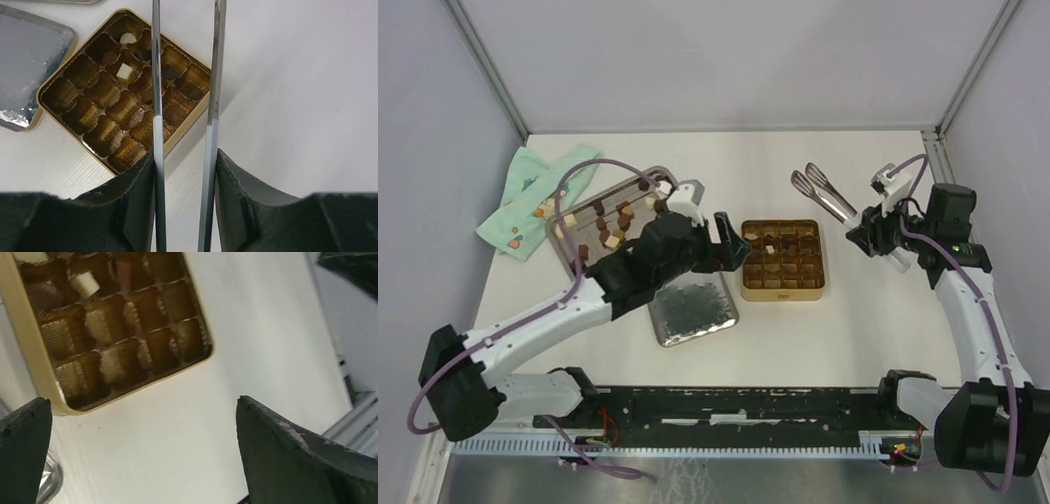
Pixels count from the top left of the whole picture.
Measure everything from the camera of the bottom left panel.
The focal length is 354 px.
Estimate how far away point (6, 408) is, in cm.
31.0
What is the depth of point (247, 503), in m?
0.450
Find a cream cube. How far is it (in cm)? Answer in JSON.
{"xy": [85, 286], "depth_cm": 32.7}
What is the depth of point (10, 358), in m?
0.319
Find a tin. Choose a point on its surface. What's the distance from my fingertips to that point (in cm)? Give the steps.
Where the fingertips would meet: at (142, 404), depth ≈ 14.9 cm
Tin: at (23, 317), depth ≈ 29.2 cm
Ahead = object depth - fingertip depth = 29.2 - 14.9 = 14.3 cm
Right of the fingertips ≈ -10.0 cm
Down from the fingertips ≈ -5.3 cm
Straight-line distance = √(ahead² + right² + down²) = √(14.3² + (-10.0)² + (-5.3)²) = 18.2 cm
